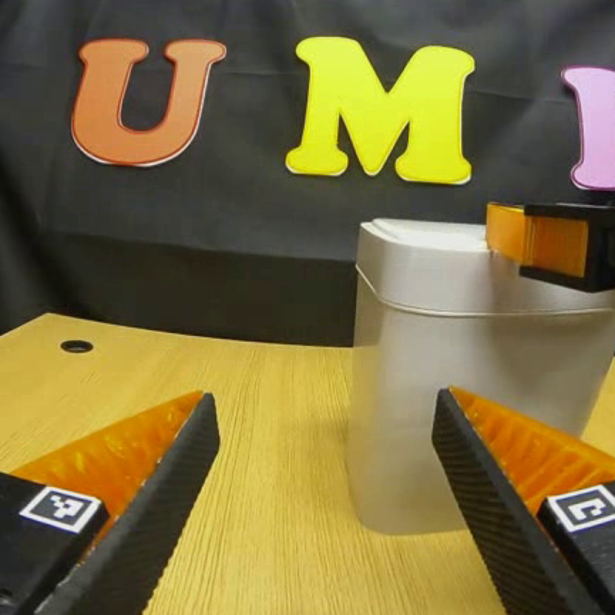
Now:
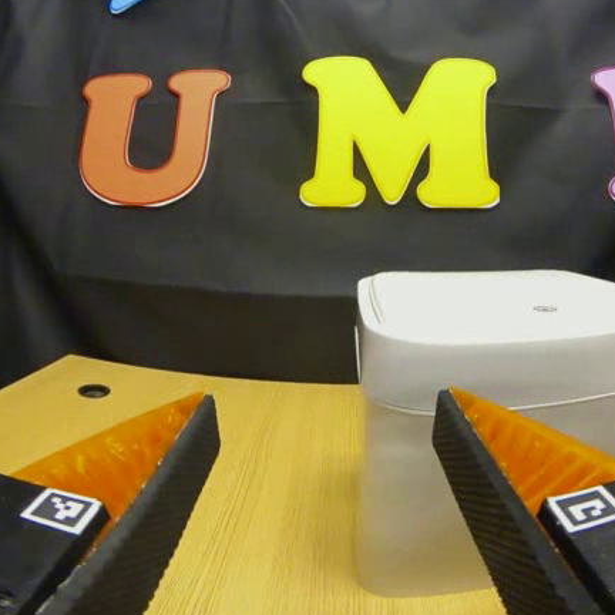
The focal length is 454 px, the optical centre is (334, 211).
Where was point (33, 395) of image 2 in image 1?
[12, 351]
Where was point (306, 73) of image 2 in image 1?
[299, 50]
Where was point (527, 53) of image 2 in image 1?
[505, 47]
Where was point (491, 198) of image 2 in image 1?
[463, 176]
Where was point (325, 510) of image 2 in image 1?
[316, 449]
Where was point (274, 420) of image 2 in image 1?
[257, 374]
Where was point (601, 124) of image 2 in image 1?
[567, 116]
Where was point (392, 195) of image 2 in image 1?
[372, 167]
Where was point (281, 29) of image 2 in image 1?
[278, 7]
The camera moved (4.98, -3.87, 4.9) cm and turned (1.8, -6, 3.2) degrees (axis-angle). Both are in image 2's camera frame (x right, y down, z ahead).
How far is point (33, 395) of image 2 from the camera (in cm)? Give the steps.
In image 1: (12, 351)
Lens distortion: too large to triangulate
Depth by eye ≈ 51.8 cm
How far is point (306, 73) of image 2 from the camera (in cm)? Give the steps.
In image 1: (299, 50)
Lens distortion: too large to triangulate
Depth by eye ≈ 76.2 cm
